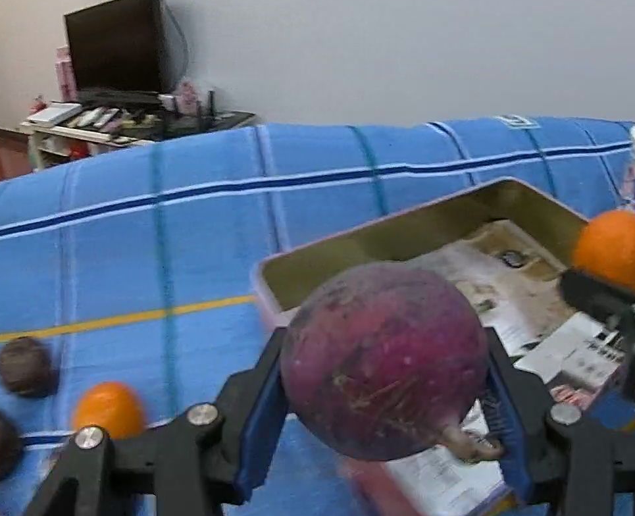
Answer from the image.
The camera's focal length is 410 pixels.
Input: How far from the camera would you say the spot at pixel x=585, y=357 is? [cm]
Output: 18.9 cm
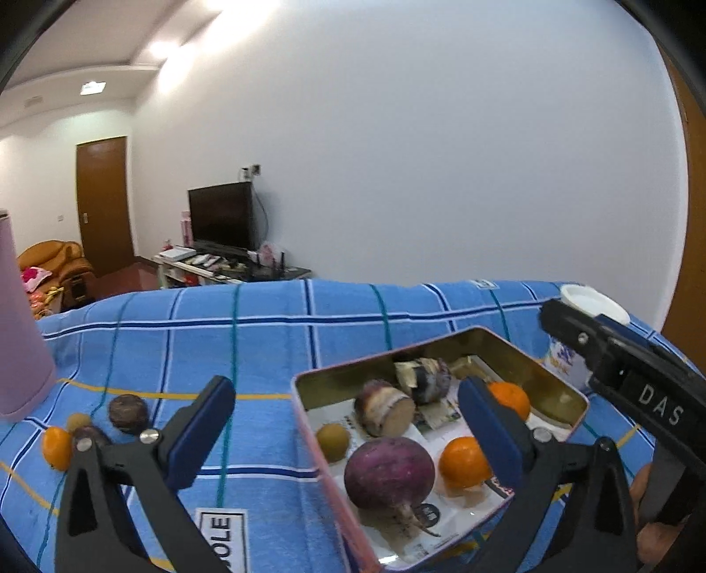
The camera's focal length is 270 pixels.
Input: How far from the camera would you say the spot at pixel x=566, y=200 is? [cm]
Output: 78.6 cm
